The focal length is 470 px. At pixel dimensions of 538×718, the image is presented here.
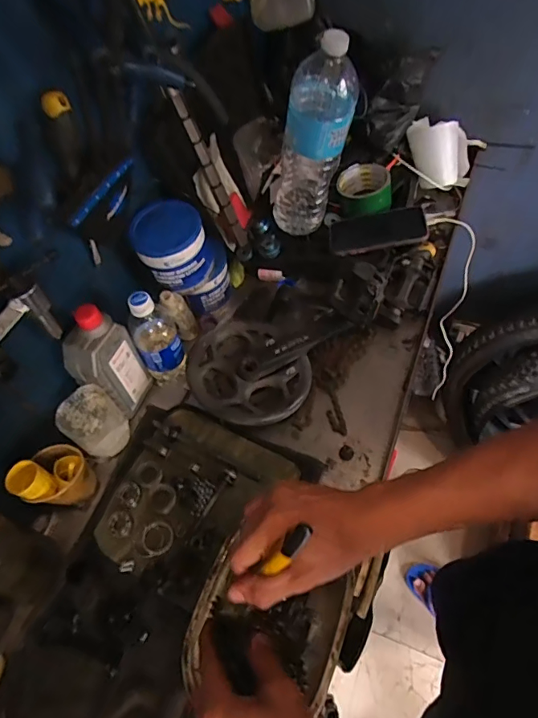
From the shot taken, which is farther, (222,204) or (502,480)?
(222,204)

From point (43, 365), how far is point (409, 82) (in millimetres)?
700

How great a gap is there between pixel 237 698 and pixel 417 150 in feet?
2.816

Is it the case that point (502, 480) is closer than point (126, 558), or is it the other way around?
point (502, 480)

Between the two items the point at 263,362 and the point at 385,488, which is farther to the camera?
the point at 263,362

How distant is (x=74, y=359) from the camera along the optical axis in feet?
1.963

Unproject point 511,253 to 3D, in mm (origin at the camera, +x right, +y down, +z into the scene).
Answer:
(544, -237, 1059)

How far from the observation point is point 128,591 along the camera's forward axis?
560 millimetres

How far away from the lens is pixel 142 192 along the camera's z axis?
65.8cm

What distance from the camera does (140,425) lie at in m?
0.692

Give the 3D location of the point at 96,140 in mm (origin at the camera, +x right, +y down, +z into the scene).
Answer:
(-189, -240, 518)

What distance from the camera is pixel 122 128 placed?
0.565 metres

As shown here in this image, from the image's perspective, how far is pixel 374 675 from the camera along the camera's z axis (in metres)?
1.173

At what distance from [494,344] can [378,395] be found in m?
0.569

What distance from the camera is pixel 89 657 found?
52.9cm

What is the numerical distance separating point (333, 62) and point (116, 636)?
0.722 meters

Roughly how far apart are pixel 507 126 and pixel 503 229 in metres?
0.221

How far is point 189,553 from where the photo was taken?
57.4 centimetres

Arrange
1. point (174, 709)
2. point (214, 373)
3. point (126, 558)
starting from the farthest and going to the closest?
point (214, 373) → point (126, 558) → point (174, 709)

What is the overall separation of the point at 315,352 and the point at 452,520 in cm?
38.2

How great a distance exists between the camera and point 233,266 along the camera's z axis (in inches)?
32.03

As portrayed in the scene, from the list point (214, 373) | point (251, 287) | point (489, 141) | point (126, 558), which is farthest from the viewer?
point (489, 141)

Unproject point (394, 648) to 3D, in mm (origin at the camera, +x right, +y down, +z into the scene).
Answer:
(318, 732, 1191)
